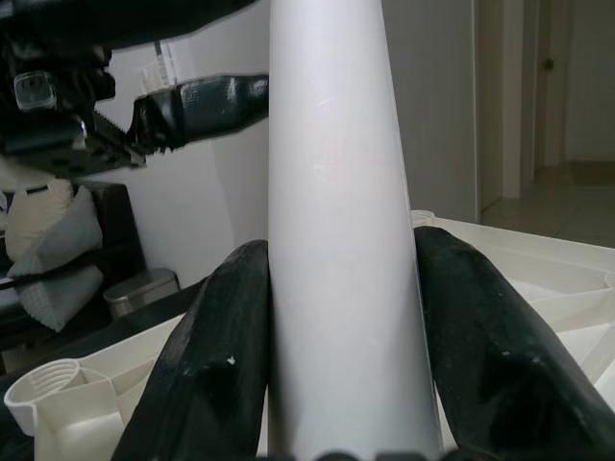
Quick one: pixel <25, 379> or pixel <295, 376>, which is farther out from the camera? pixel <25, 379>
Next, the distance between pixel <25, 379> and pixel <241, 322>. (Unit: mm) Leave out the unit. 433
How far back from pixel <241, 322> is pixel <171, 142> along the optical axis, in mm? Leave out the unit. 100
What distance separates pixel <276, 191> from the camera, in mm? Leave out the unit. 88
For the log: distance between pixel <295, 376> and pixel <311, 410>, in mm? Leave out the unit. 6
how far apart pixel <276, 191> and pixel <171, 142>
(Unit: mm) Leave out the unit. 96
Pixel <282, 171> is how far from the camera, in mm? Leave out the unit. 87
What depth would a depth sensor at the camera report for pixel <311, 410>, in mm? Leave out the unit. 70
